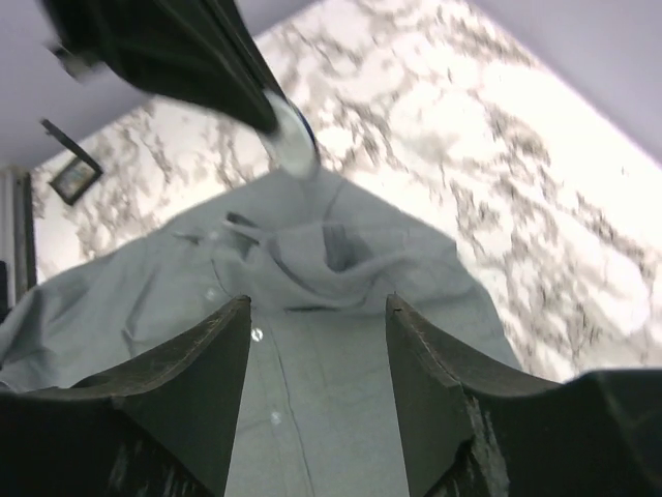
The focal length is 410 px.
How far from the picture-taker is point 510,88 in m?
0.473

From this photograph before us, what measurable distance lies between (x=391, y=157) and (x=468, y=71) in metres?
0.150

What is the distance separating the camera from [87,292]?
19.67 inches

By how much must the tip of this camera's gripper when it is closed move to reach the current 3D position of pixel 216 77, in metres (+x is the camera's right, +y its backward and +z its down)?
(-0.047, -0.033, -0.098)

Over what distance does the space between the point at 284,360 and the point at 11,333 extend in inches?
12.84

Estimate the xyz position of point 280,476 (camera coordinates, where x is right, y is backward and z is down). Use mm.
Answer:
(-49, -371, 208)

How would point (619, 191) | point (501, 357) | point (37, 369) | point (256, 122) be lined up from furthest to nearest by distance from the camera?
point (37, 369) > point (619, 191) > point (501, 357) > point (256, 122)

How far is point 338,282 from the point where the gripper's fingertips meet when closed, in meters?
0.182

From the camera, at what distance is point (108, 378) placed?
0.076m

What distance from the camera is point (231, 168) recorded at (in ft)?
1.778

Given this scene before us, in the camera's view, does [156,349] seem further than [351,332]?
No

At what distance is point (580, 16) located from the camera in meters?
0.399

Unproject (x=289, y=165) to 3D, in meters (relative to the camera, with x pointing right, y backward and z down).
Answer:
(-0.022, -0.202, -0.043)

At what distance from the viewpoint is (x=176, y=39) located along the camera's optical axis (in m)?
0.174

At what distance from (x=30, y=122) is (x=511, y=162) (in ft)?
2.315

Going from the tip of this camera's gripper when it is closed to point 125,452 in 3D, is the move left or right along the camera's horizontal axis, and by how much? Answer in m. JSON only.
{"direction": "left", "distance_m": 0.025}

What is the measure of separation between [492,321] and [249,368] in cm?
24.5

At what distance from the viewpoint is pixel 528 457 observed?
0.049 meters

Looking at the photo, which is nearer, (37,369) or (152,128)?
(37,369)

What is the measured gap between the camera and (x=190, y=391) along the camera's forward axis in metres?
0.086

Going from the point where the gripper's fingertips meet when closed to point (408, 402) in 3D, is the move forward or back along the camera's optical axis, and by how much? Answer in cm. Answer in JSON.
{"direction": "back", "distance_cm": 4.2}

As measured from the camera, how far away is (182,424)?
0.082 metres

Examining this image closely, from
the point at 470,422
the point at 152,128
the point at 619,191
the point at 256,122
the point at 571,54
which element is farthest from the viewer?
the point at 152,128

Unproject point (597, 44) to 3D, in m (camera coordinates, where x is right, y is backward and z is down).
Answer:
(0.260, -0.396, -0.204)

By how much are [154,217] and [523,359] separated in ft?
1.546

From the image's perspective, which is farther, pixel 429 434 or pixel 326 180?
pixel 326 180

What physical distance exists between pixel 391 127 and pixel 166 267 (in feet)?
1.035
